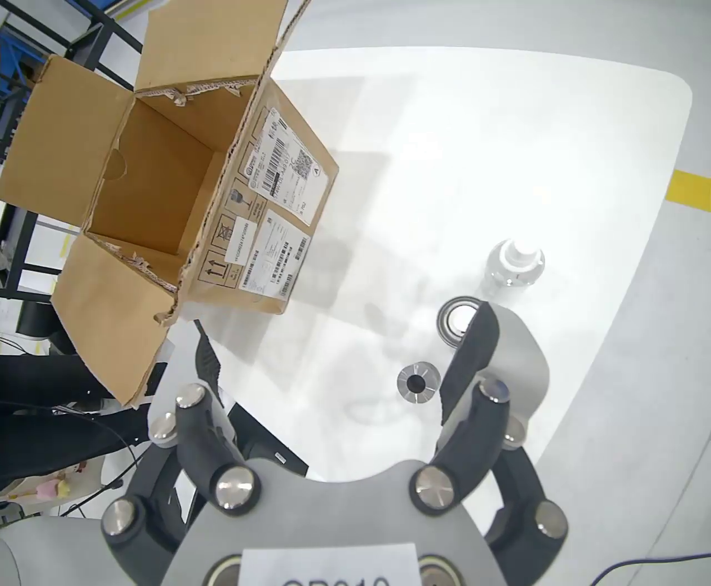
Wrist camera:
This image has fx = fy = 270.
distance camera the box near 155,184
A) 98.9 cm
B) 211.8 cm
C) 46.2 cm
C
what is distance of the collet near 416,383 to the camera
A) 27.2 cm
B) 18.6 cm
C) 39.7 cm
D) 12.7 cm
A
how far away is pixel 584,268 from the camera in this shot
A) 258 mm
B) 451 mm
A
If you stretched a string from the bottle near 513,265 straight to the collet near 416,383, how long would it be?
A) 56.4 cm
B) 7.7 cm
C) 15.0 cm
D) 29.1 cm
C
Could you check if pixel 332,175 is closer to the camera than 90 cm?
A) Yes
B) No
A
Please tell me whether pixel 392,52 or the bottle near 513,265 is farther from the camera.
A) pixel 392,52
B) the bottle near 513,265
A
